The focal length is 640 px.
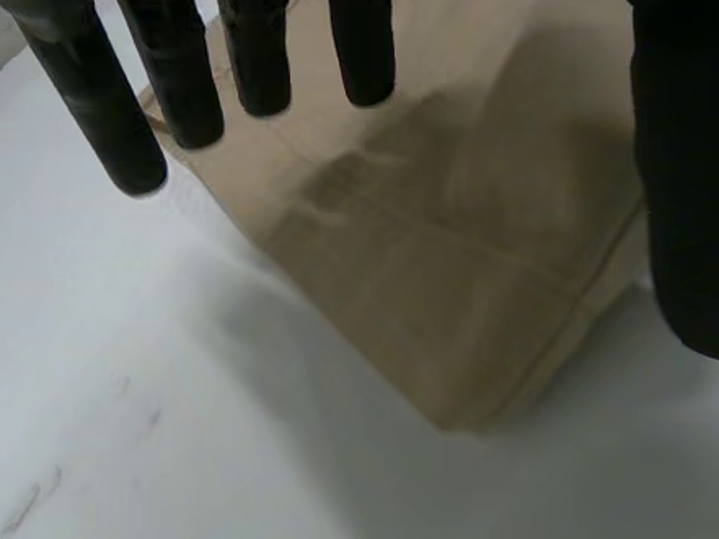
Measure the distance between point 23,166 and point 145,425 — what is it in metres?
0.271

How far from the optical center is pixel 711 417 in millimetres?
120

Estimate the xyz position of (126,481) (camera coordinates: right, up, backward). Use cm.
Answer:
(-6.6, -6.0, -17.8)

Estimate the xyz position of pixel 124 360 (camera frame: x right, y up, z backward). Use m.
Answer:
(-0.078, -0.030, -0.212)

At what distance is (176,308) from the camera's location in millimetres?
214

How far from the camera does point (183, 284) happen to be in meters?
0.221

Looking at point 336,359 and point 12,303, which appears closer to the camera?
point 336,359

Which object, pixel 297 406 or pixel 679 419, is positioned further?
pixel 297 406

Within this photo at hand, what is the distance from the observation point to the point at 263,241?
208mm

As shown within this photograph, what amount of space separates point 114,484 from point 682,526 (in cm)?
14.5

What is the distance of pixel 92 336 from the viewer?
232 millimetres

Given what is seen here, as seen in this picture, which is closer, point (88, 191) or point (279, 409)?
point (279, 409)

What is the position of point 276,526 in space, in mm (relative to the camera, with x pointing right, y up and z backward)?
(-19, -59, -145)

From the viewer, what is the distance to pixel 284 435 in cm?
15.9

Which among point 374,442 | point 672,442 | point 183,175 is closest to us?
point 672,442

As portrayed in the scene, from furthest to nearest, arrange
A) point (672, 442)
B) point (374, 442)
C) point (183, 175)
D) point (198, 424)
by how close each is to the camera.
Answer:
point (183, 175) → point (198, 424) → point (374, 442) → point (672, 442)

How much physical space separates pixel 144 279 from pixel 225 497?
10.5 centimetres

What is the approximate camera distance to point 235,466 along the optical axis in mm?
161

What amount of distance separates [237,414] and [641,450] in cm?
10.1

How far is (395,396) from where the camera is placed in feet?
0.496

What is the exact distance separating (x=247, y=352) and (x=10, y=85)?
50.8cm

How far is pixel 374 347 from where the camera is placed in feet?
0.530

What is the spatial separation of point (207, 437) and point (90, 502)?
43 millimetres
